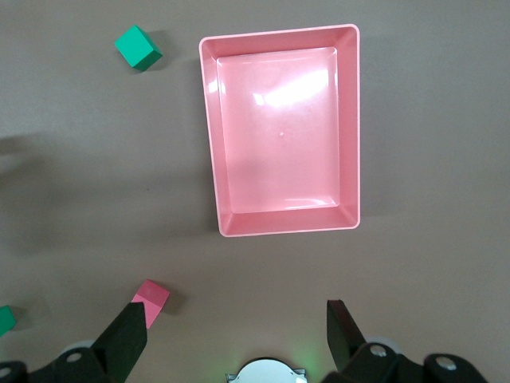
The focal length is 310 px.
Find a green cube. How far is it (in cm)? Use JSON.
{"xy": [135, 45], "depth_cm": 50.8}
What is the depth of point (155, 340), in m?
0.708
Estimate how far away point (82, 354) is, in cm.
10.5
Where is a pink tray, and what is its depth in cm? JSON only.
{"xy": [282, 88], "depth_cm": 56.3}
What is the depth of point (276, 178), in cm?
60.7
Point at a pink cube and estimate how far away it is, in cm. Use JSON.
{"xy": [151, 293], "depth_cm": 64.1}
